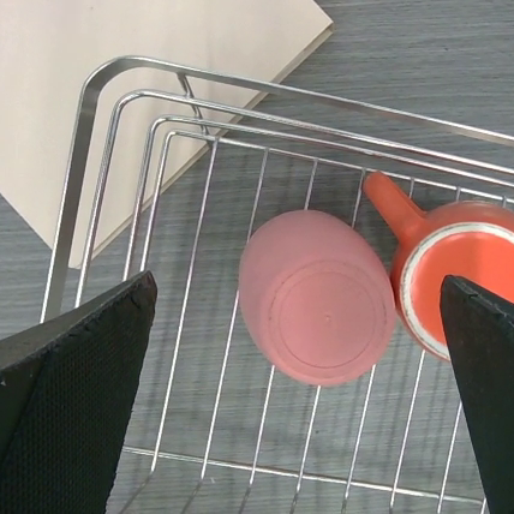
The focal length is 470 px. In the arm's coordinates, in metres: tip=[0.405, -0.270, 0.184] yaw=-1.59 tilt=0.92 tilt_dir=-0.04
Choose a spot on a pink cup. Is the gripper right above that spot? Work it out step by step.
Pink cup: at (318, 312)
Spot straight below the gripper: (301, 279)
Gap right in the image ≈ 0.007 m
Gap up in the image ≈ -0.013 m
Image right, in the arm's axes = (cos(yaw), sin(yaw)) = (cos(-1.59), sin(-1.59)) = (-0.019, -1.000)
Image up, in the arm's axes = (-sin(yaw), cos(yaw)) = (1.000, -0.019)
Move = gap right × image right + gap up × image up = 0.007 × (-0.019, -1.000) + (-0.013) × (1.000, -0.019) = (-0.013, -0.007) m
Target = tip + move = (0.405, -0.270) + (-0.013, -0.007) = (0.392, -0.277) m
Length of the move = √((-0.013)² + (-0.007)²) = 0.015 m
Lined up (within 0.02 m)? 0.015 < 0.02, so yes
